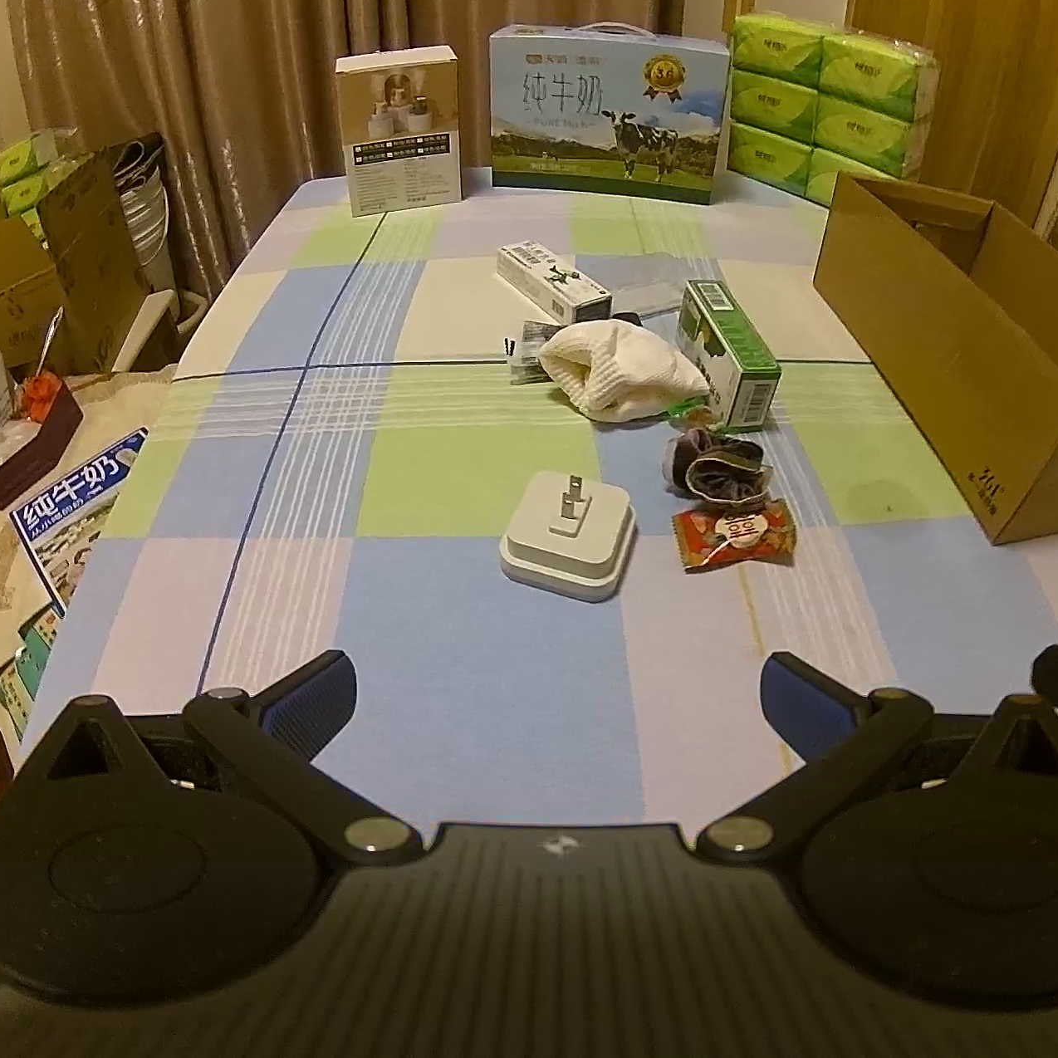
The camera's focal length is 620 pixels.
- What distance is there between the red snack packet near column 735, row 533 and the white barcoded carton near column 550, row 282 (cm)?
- Roughly 27.6 centimetres.
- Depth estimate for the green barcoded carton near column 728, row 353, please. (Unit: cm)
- Roughly 39.0 centimetres.
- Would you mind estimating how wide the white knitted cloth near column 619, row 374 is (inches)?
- Roughly 3.2 inches.
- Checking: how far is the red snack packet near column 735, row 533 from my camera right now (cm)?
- Roughly 33.4 centimetres.
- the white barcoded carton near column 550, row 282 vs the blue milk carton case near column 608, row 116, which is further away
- The blue milk carton case.
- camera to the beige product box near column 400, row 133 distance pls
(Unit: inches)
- Roughly 22.8 inches.
